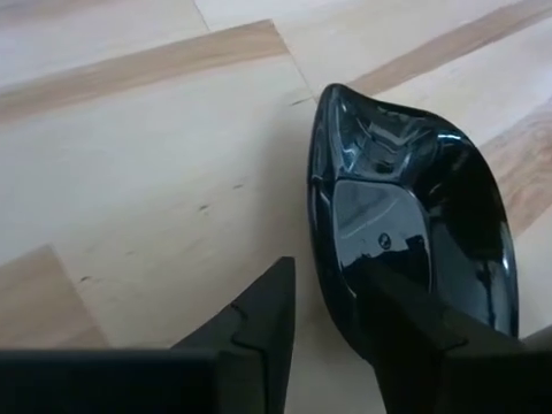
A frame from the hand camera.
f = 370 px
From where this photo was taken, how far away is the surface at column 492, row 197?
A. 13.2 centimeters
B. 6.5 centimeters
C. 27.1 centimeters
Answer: A
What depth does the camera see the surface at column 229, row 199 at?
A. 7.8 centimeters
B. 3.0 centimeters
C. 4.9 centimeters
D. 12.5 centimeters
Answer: D
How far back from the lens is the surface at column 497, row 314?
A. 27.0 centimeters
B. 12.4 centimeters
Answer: B
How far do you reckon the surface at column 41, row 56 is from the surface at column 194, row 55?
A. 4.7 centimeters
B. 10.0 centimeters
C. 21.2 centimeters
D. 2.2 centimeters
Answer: A
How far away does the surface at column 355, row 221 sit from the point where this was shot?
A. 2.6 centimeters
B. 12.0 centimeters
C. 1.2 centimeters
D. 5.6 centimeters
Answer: B
